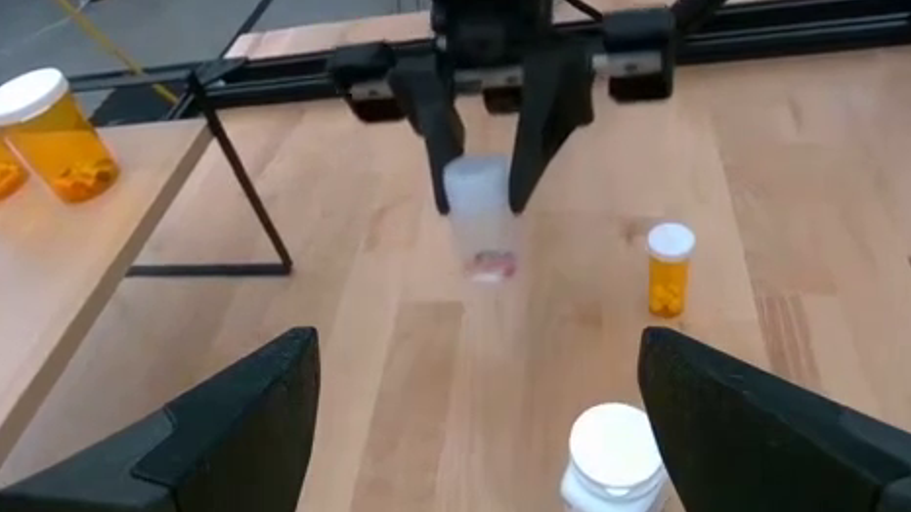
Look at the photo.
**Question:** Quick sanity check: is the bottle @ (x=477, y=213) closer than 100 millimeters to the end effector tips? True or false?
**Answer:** False

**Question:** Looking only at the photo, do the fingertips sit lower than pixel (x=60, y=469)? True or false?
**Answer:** False

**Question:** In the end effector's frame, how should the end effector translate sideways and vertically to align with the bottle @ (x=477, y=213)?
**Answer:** 17 millimeters right, 33 millimeters down

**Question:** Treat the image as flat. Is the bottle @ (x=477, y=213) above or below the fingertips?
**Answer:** Above

